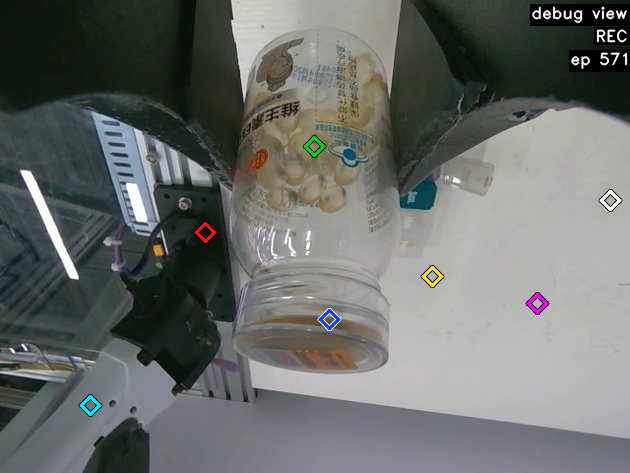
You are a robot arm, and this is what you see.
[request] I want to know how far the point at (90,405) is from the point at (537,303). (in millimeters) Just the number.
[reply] 442
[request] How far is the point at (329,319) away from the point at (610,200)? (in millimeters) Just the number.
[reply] 373
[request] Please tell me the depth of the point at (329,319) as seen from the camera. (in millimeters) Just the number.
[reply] 84
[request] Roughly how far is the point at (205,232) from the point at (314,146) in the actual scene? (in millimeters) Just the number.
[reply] 338
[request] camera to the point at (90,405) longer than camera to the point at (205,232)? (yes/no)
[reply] no
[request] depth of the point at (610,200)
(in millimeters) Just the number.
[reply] 343
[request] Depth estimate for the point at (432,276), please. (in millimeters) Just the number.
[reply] 423
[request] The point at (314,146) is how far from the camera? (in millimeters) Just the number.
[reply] 100
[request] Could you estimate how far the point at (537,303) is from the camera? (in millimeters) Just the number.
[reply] 427
